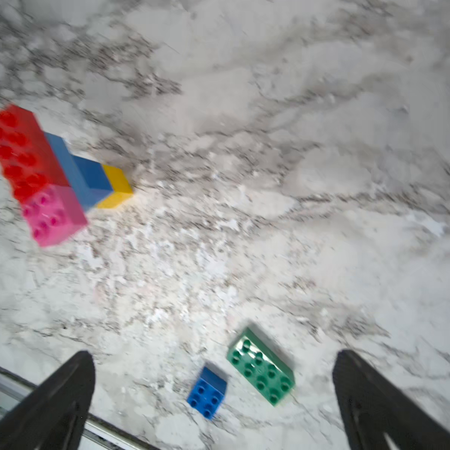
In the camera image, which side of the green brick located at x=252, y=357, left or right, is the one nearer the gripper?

left

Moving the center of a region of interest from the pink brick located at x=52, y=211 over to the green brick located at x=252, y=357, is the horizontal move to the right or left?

right

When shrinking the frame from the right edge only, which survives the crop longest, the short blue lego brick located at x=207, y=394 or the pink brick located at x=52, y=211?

the pink brick

